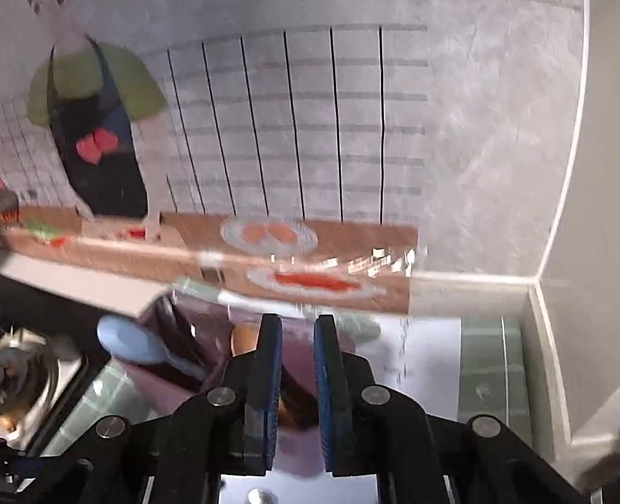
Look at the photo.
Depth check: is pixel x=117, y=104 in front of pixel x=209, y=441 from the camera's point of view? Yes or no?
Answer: no
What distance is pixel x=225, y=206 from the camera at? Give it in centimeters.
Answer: around 40.0 cm
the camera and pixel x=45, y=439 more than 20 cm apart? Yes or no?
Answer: yes
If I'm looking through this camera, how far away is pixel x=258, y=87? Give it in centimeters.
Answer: around 30.7 cm
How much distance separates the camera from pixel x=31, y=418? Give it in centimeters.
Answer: around 30.0 cm
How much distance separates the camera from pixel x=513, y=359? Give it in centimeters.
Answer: around 32.0 cm
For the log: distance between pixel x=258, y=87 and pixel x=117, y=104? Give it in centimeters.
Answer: around 18.0 cm
